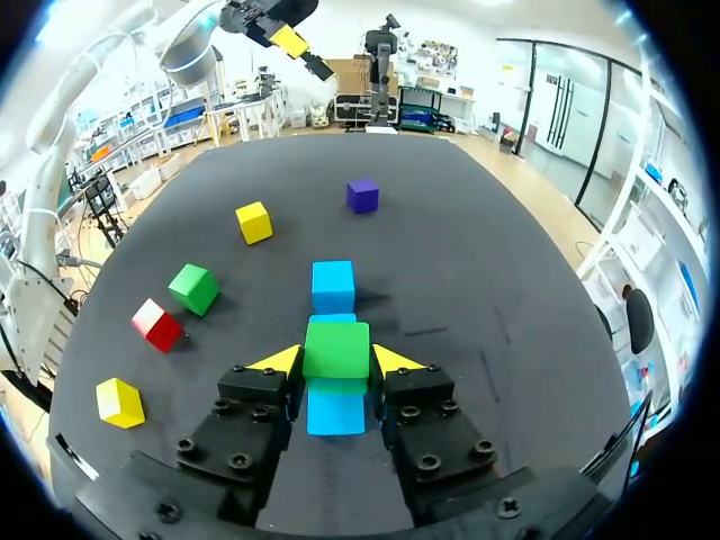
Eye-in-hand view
Operator: To grasp the purple cube near (363, 191), what opening width is needed?
Robot: roughly 0.036 m
